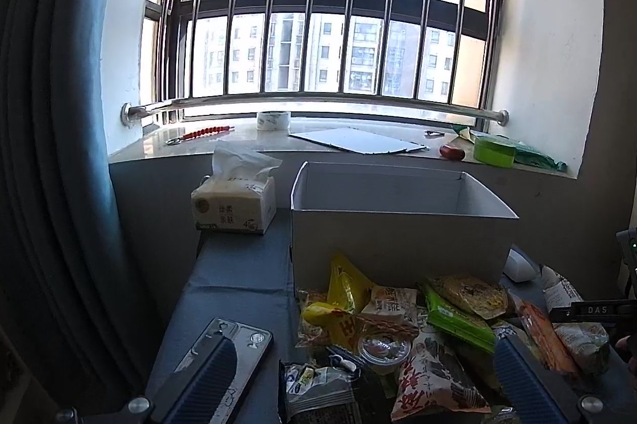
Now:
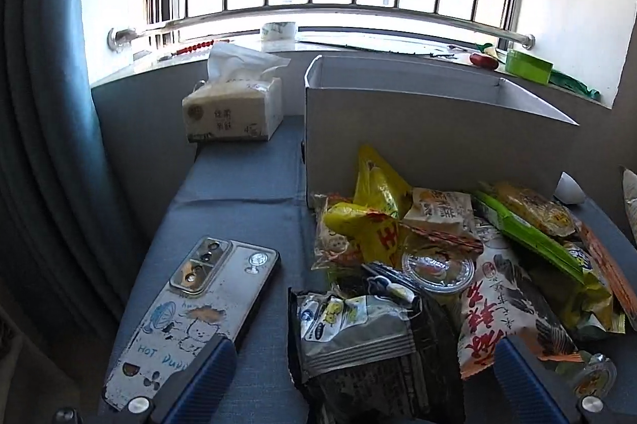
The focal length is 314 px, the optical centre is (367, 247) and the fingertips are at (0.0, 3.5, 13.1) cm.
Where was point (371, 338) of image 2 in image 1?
[327, 392]
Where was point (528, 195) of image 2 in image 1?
[468, 285]
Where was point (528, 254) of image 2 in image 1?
[451, 337]
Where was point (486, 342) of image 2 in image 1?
[411, 398]
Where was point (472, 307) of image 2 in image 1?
[405, 375]
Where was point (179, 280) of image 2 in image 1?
[197, 350]
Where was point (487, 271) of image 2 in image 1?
[419, 349]
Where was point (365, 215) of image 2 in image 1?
[330, 312]
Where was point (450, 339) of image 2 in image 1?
[382, 395]
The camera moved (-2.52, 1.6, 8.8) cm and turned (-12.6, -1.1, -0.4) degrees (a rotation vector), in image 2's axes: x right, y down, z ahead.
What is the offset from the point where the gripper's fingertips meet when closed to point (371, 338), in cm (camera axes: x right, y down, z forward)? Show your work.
Match in image 1: (327, 392)
Lens distortion: too large to triangulate
Depth ≈ 12.9 cm
Right of the camera = (x - centre x) × depth / focal length = (371 - 367) × 12.9 / 314 = 0.2 cm
Down from the camera = (y - centre y) × depth / focal length = (338 - 247) × 12.9 / 314 = 3.7 cm
Offset = (right, down, depth) - fingertips = (0.2, 3.7, 12.9) - (0.0, 3.5, 13.1) = (0.2, 0.2, -0.2) cm
If I closed now, would that point be between the fingertips? yes
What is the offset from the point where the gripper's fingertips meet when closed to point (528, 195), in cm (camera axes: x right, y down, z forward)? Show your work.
Match in image 1: (468, 285)
Lens distortion: too large to triangulate
Depth ≈ 26.6 cm
Right of the camera ≈ 15.3 cm
Down from the camera ≈ -4.9 cm
Offset = (right, down, depth) - fingertips = (15.3, -4.9, 26.6) - (0.0, 3.5, 13.1) = (15.3, -8.4, 13.5) cm
If I closed now, would that point be between the fingertips? no
